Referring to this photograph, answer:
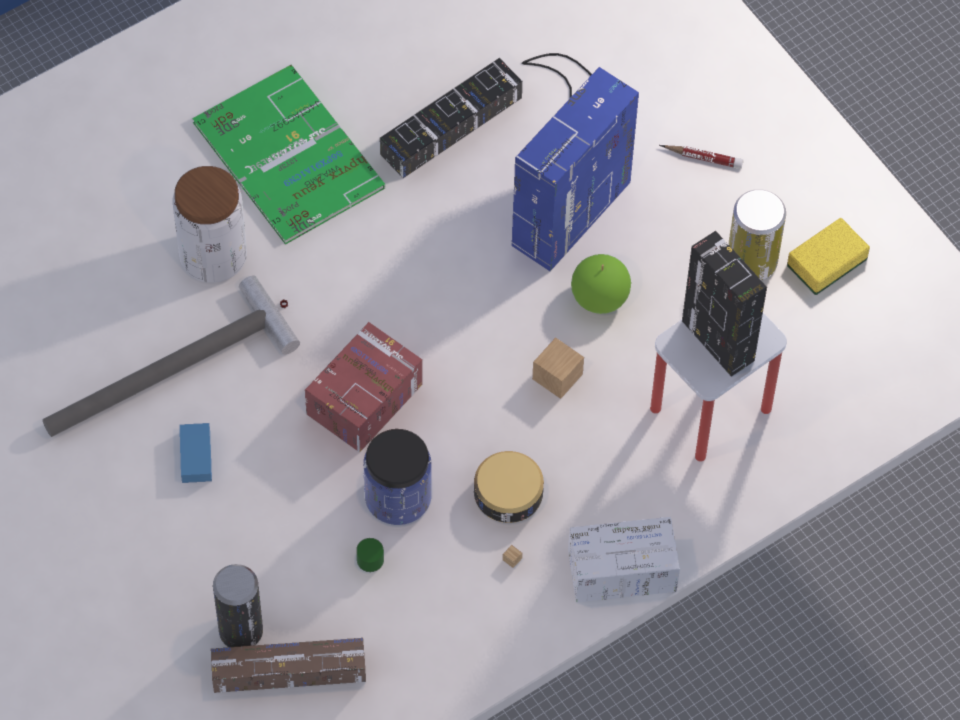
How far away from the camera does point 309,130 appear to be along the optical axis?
4319 millimetres

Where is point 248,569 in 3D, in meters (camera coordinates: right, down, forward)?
(-0.269, 0.244, 3.872)

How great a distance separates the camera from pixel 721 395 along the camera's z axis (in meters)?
3.96

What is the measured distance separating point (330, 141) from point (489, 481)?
547mm

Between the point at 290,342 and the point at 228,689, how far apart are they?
0.47m

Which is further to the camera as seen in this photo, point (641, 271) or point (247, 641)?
point (641, 271)

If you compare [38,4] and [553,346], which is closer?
[553,346]

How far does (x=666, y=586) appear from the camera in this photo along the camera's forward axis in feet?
13.11

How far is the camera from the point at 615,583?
13.024ft

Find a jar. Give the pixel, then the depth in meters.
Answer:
[209,224], 4.096 meters

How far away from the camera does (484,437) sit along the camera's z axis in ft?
13.49

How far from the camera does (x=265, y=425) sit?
13.508 ft

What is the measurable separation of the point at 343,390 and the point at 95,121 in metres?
0.55

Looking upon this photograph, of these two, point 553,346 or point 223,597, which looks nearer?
point 223,597

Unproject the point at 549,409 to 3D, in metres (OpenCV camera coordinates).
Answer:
(0.086, 0.061, 4.133)

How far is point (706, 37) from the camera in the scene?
4413 millimetres

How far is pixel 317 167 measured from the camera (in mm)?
4291

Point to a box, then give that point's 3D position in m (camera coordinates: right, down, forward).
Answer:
(288, 665), at (-0.226, 0.360, 3.918)

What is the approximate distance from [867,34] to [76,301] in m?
1.66
